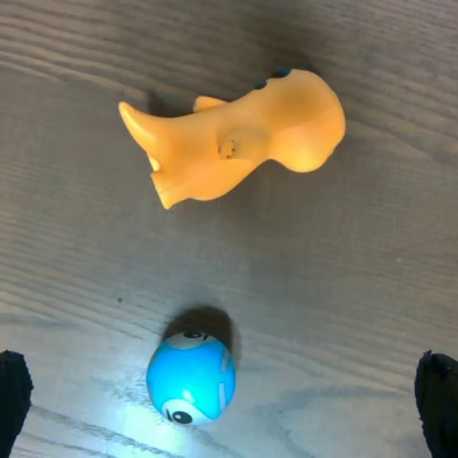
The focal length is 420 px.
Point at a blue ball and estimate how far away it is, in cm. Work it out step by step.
Pixel: (191, 370)
Opposite edges: (190, 332), (190, 424)
Span in the image = 424 − 332 = 92 px
Real span ≈ 5.5 cm
Depth = focal length × real span / span in the image = 420 × 5.5 / 92 = 25.1 cm
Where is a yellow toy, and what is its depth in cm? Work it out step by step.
Pixel: (281, 125)
Opposite edges: (148, 154), (342, 114)
Span in the image = √((342 − 148)² + (154 − 114)²) = 198 px
Real span ≈ 13.0 cm
Depth = focal length × real span / span in the image = 420 × 13.0 / 198 = 27.6 cm
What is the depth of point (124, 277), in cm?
31.2
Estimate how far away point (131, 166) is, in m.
0.318
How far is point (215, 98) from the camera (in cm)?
32.1
